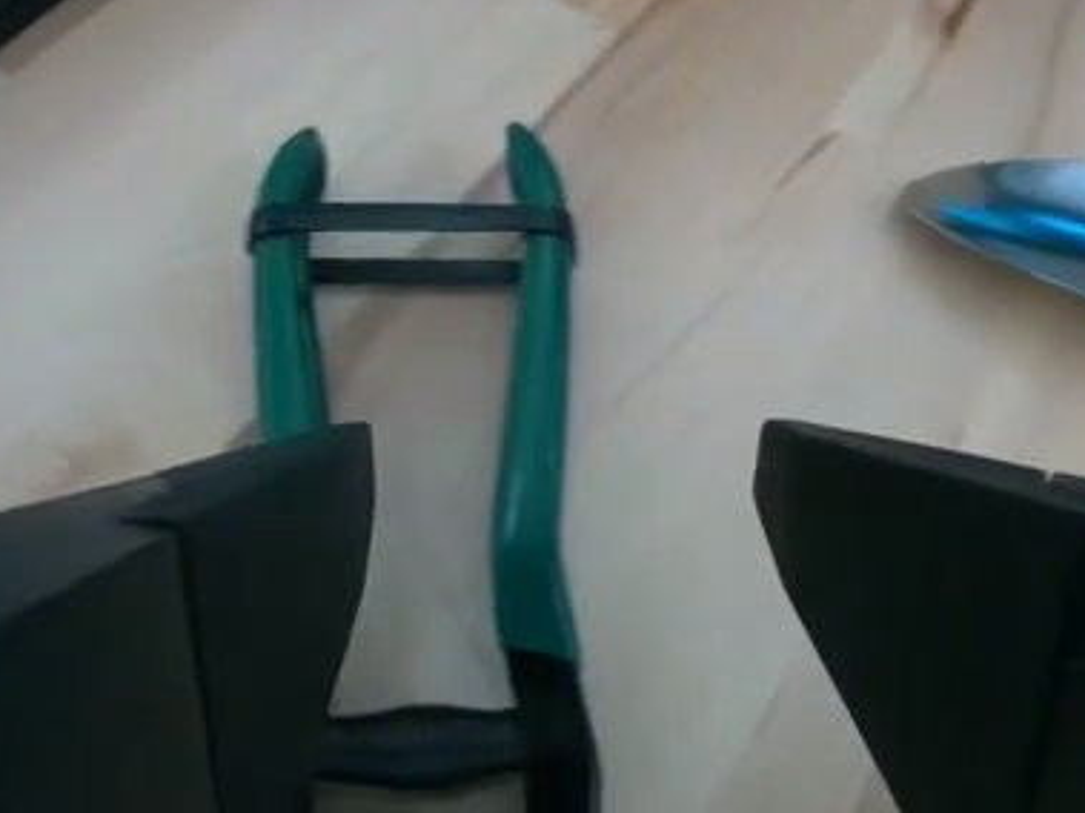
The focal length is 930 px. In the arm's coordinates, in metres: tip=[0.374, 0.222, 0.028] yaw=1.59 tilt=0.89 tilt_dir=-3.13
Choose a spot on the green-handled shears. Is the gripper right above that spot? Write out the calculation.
Green-handled shears: at (536, 399)
Where the gripper would land: (559, 531)
Error right in the picture ≈ -0.003 m
Error up in the picture ≈ 0.018 m
Picture right, in the arm's axes = (cos(yaw), sin(yaw)) = (cos(1.59), sin(1.59)) = (-0.019, 1.000)
Picture up, in the arm's axes = (-sin(yaw), cos(yaw)) = (-1.000, -0.019)
Move = error right * picture right + error up * picture up = -0.003 * (-0.019, 1.000) + 0.018 * (-1.000, -0.019) = (-0.018, -0.003) m
Target = tip + move = (0.374, 0.222) + (-0.018, -0.003) = (0.356, 0.219) m
Distance to move = sqrt((-0.018)^2 + (-0.003)^2) = 0.018 m
Lined up (within 0.02 m)? 0.018 < 0.02, so yes
